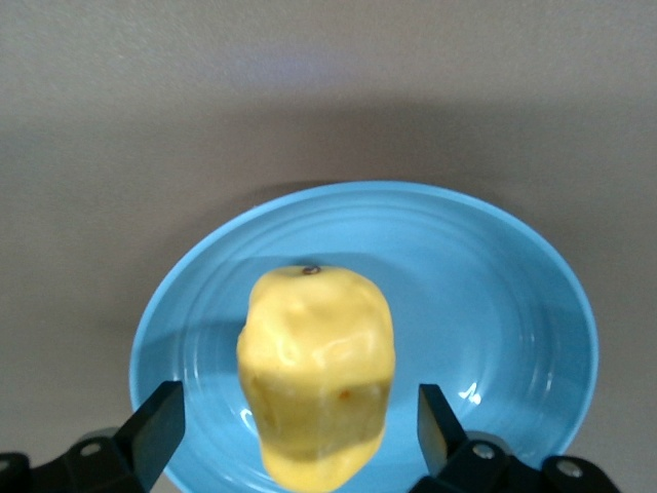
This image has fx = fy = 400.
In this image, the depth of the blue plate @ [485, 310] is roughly 178 mm.
